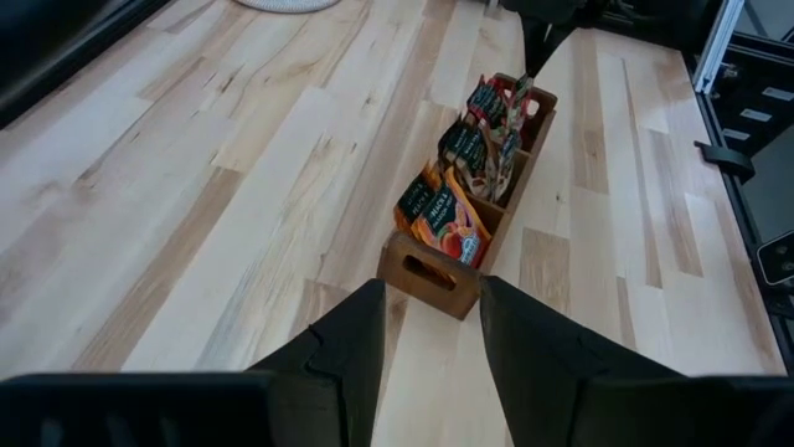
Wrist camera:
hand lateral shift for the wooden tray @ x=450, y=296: 2.7 centimeters to the right
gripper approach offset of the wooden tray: 16.9 centimeters
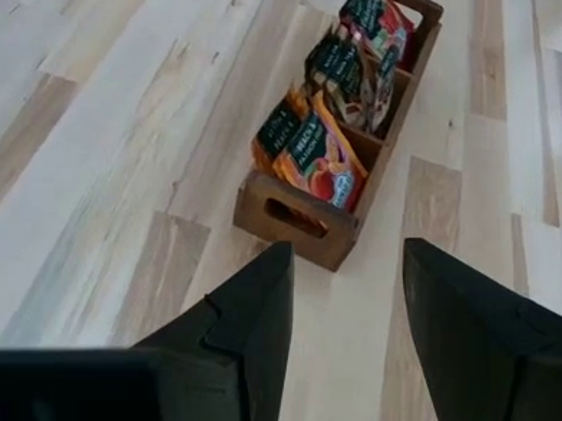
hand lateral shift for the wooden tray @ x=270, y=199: 3.5 centimeters to the left
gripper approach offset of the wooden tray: 17.1 centimeters
